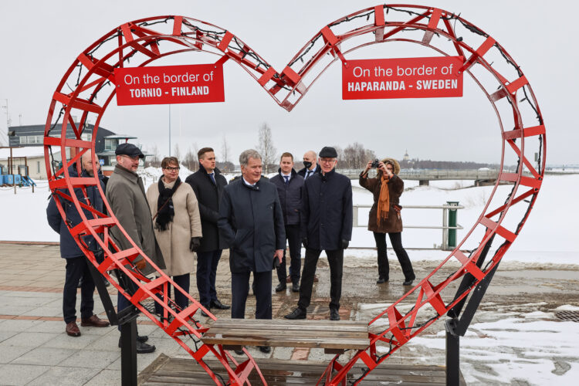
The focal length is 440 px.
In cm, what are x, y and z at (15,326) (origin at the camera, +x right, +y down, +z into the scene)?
(-327, 159, 529)

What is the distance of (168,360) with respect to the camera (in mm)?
4191

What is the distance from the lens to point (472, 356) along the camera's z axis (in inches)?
171

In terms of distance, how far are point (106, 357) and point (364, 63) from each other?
3687mm

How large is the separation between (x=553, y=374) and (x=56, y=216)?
17.2 feet

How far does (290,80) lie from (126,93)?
1.45m

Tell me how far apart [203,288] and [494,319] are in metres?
3.68

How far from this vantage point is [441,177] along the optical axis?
2373 inches

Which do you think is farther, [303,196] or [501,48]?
[303,196]

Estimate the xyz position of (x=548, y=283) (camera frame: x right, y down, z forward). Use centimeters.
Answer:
(430, 151, 737)

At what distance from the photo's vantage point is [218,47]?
11.6 ft

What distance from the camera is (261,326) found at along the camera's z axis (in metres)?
3.49

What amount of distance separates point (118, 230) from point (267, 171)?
2260 inches

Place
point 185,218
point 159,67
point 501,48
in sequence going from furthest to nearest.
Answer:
1. point 185,218
2. point 159,67
3. point 501,48

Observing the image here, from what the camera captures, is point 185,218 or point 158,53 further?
point 185,218

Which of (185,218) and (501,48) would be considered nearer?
(501,48)

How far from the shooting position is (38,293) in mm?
6754

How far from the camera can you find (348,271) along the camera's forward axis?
8242mm

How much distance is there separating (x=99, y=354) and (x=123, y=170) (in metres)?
1.86

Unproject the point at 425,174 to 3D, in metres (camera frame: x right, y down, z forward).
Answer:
(18.87, -2.51, 61.38)

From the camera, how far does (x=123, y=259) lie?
146 inches

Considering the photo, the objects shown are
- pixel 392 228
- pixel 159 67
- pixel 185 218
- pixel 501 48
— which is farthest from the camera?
pixel 392 228

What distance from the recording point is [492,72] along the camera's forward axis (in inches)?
123
